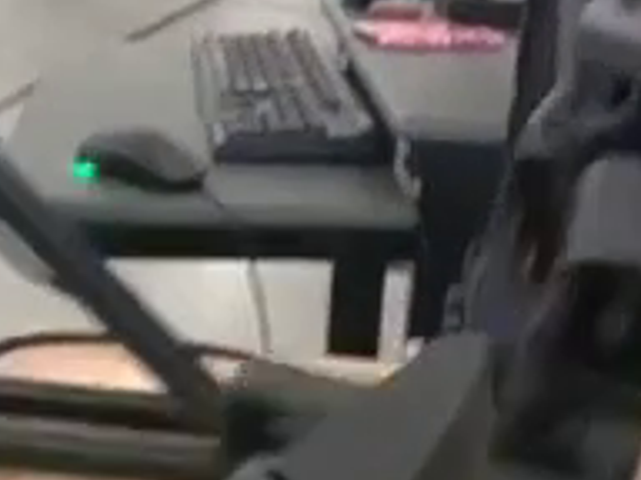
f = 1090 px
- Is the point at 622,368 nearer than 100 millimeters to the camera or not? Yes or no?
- No
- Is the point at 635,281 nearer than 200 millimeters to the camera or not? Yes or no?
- No
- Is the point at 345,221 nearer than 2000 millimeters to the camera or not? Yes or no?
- Yes
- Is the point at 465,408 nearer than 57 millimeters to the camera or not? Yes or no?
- No
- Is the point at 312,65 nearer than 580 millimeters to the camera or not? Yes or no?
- No
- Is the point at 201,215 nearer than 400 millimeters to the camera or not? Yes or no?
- No
